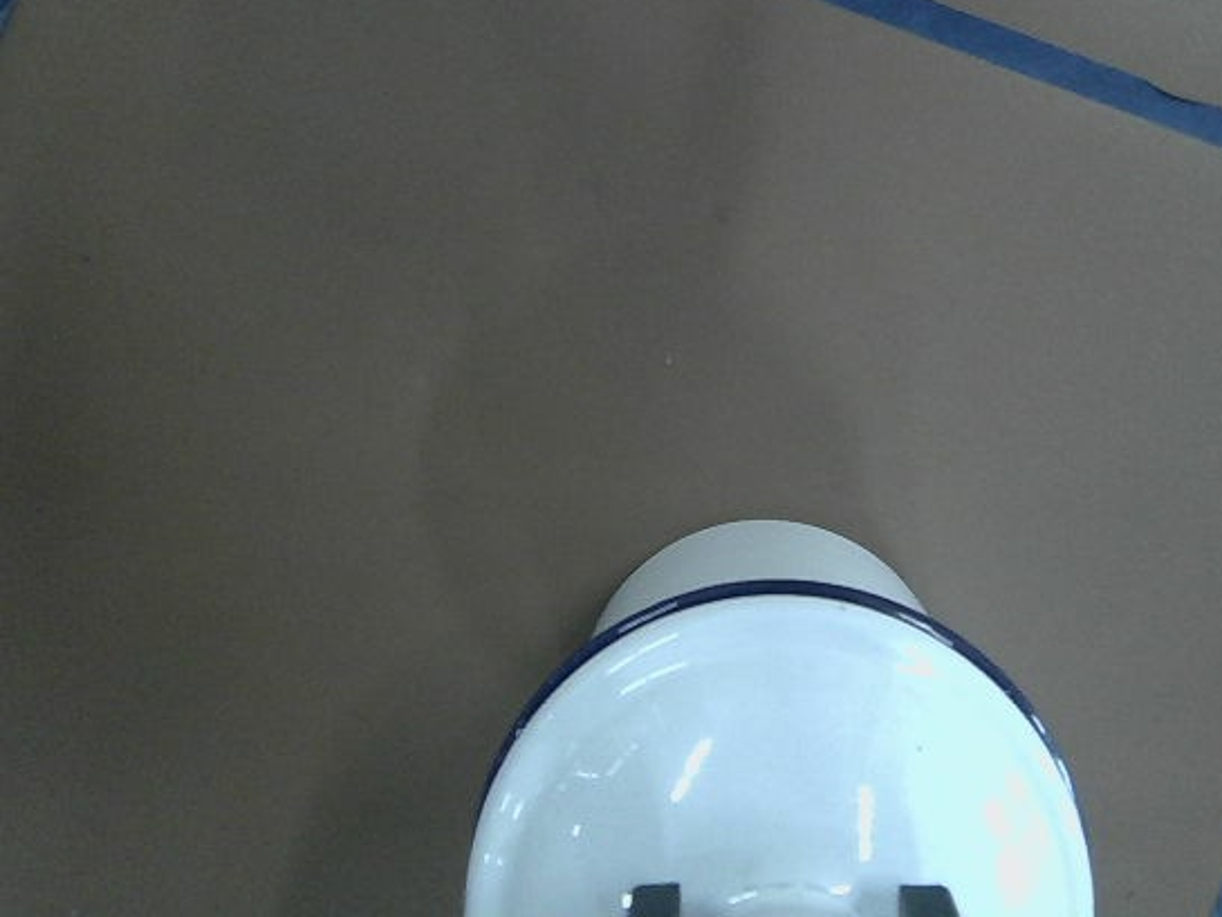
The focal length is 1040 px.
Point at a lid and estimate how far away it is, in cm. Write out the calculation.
Pixel: (785, 783)
Endpoints: (505, 754), (1054, 754)
Span in the image = 1054 - 505 = 549 px
Physical span ≈ 9.6 cm
Distance from the camera = focal length · physical span / span in the image = 1040 · 9.6 / 549 = 18.2 cm
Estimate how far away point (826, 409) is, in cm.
27.7
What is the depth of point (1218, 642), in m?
0.279
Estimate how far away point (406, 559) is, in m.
0.280
